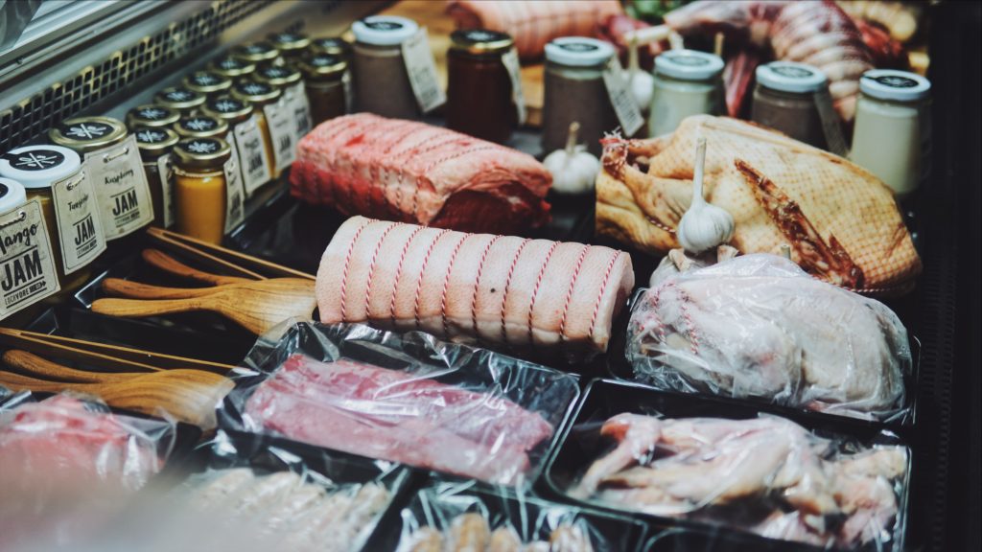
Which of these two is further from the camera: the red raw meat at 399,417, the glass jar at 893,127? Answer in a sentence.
The more distant is the glass jar.
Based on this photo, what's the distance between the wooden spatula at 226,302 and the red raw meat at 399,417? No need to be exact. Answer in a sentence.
It's about 21 cm.
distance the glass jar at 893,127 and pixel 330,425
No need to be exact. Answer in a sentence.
The distance is about 61 cm.
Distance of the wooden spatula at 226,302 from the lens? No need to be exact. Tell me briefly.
Roughly 119 cm.
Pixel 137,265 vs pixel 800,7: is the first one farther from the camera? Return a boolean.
false
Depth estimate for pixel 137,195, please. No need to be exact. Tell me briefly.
Estimated at 124 cm.
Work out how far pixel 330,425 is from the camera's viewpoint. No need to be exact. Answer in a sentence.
It's about 105 cm away.
